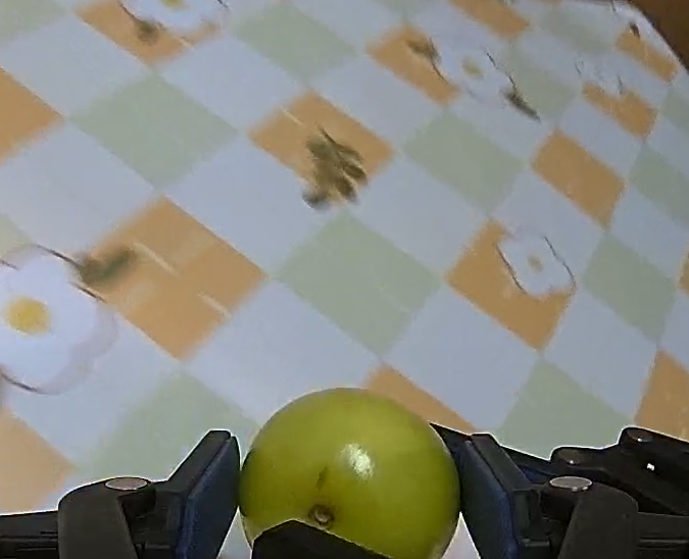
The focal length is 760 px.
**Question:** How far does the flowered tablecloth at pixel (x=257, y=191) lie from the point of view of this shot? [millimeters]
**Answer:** 315 millimeters

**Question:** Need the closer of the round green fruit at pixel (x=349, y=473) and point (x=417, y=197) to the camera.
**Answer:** the round green fruit at pixel (x=349, y=473)

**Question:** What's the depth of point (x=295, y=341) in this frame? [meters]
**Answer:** 0.280 meters

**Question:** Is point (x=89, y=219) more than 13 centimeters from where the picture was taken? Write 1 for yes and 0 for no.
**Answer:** 1

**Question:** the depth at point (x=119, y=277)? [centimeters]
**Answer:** 26.6 centimeters

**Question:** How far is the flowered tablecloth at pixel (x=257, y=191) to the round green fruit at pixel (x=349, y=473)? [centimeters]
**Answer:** 18.5 centimeters

